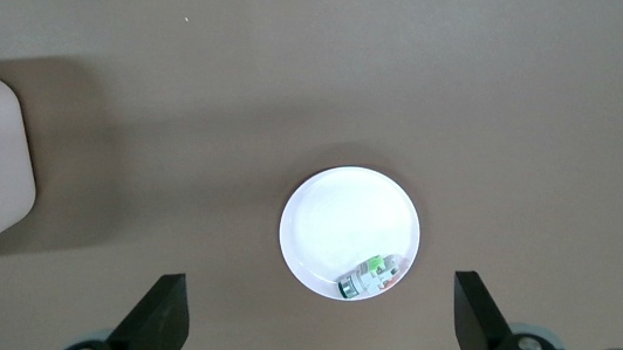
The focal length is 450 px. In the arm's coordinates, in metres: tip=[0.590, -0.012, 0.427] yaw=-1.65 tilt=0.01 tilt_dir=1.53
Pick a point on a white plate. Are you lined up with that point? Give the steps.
White plate: pixel (349, 214)
Spot straight below the gripper: (343, 123)
Gap right in the image ≈ 0.007 m
Gap up in the image ≈ -0.122 m
Image right, in the arm's axes = (cos(yaw), sin(yaw)) = (cos(-1.65), sin(-1.65)) = (-0.079, -0.997)
Image up, in the arm's axes = (-sin(yaw), cos(yaw)) = (0.997, -0.079)
Move = gap right × image right + gap up × image up = 0.007 × (-0.079, -0.997) + (-0.122) × (0.997, -0.079) = (-0.122, 0.003) m
Target = tip + move = (0.590, -0.012) + (-0.122, 0.003) = (0.468, -0.009) m
Length of the move = √((-0.122)² + 0.003²) = 0.122 m
Lined up (within 0.02 m)? 0.122 ≥ 0.02, so no
